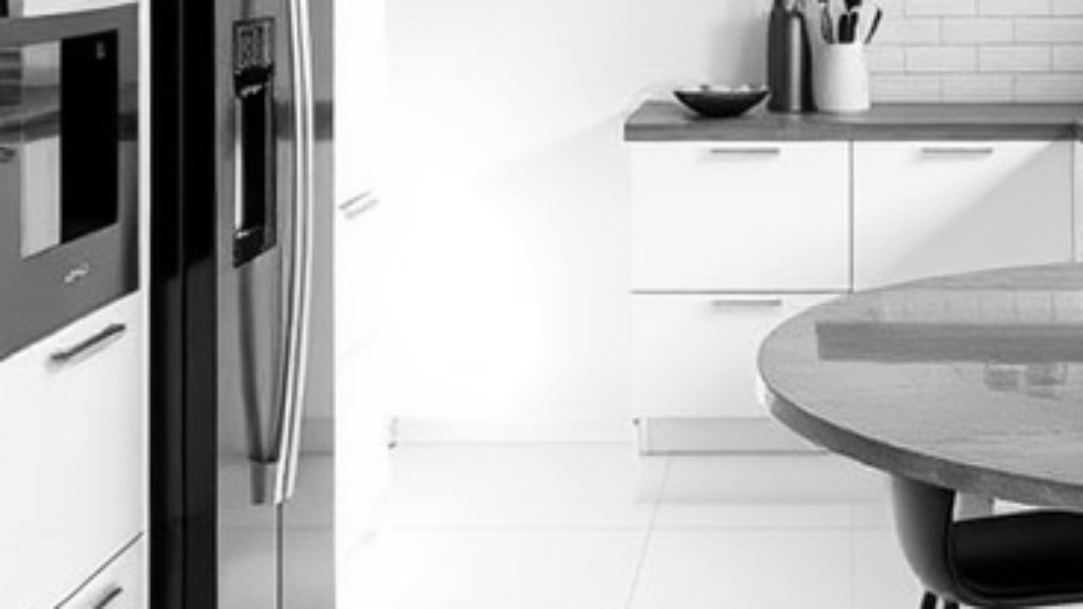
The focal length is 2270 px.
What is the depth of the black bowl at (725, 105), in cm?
555.9
